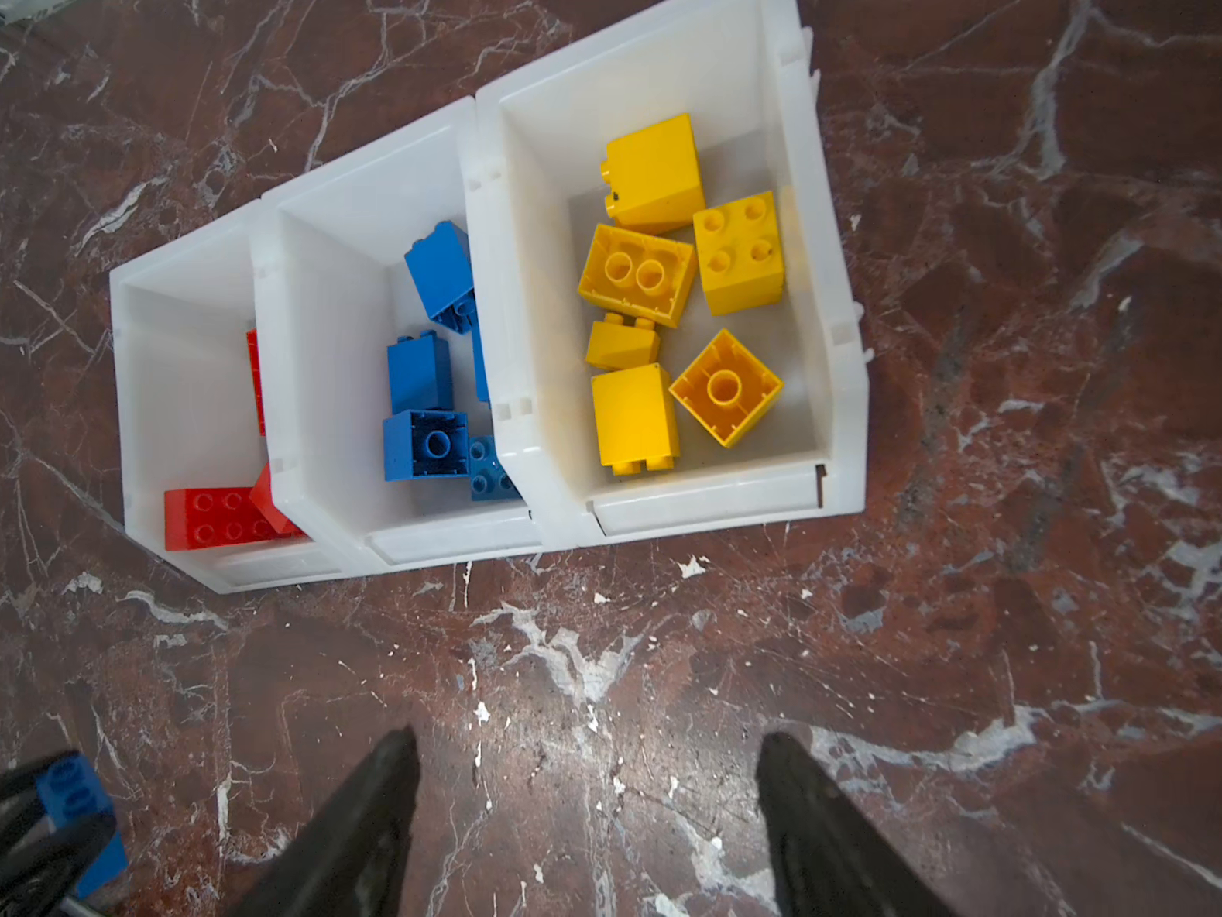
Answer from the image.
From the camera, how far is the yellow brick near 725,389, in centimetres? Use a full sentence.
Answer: Looking through the camera, the yellow brick near 725,389 is about 21.8 centimetres away.
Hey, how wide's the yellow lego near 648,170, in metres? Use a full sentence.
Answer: From the image, the width of the yellow lego near 648,170 is estimated at 0.040 metres.
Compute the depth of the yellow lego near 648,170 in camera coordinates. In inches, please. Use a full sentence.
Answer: In camera coordinates, the yellow lego near 648,170 has a depth of 9.2 inches.
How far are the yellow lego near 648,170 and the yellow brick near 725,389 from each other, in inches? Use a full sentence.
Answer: Between the yellow lego near 648,170 and the yellow brick near 725,389, the distance is 3.9 inches.
